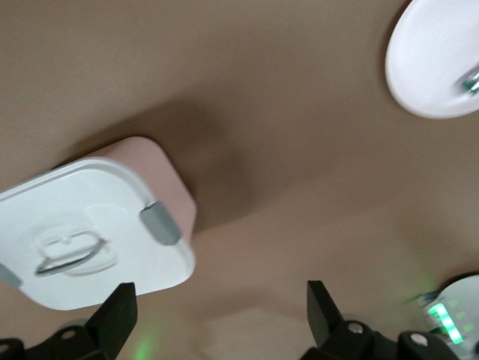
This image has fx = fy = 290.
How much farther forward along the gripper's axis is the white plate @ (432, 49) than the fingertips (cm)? 23.9
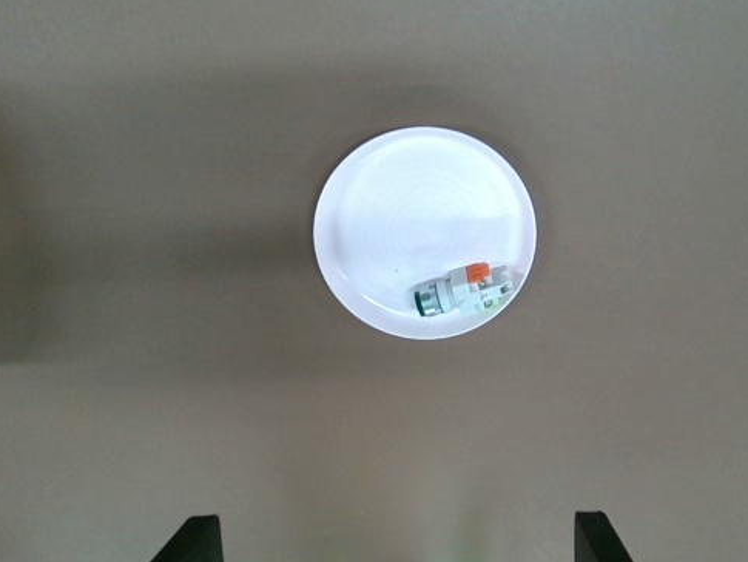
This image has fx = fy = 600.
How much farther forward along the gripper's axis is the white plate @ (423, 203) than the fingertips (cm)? 34.9
